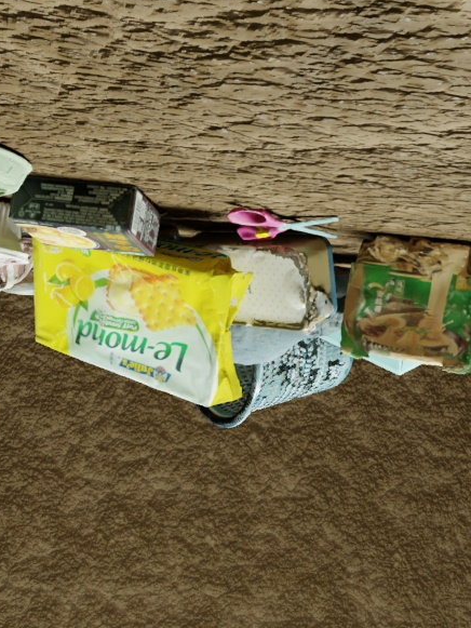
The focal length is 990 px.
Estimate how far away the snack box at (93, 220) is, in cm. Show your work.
Edges: (10, 205), (160, 222)
Physical span ≈ 13.8 cm
Span in pixels = sqrt((160 - 10)^2 + (222 - 205)^2) = 151 px
Distance = focal length * physical span / span in pixels = 990 * 13.8 / 151 = 90.5 cm
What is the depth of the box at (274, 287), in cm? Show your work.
Edges: (185, 242), (330, 247)
Physical span ≈ 14.7 cm
Span in pixels = sqrt((330 - 185)^2 + (247 - 242)^2) = 145 px
Distance = focal length * physical span / span in pixels = 990 * 14.7 / 145 = 100.4 cm
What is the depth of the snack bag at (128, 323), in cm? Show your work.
Edges: (35, 280), (251, 280)
Physical span ≈ 21.9 cm
Span in pixels = 251 - 35 = 216 px
Distance = focal length * physical span / span in pixels = 990 * 21.9 / 216 = 100.4 cm
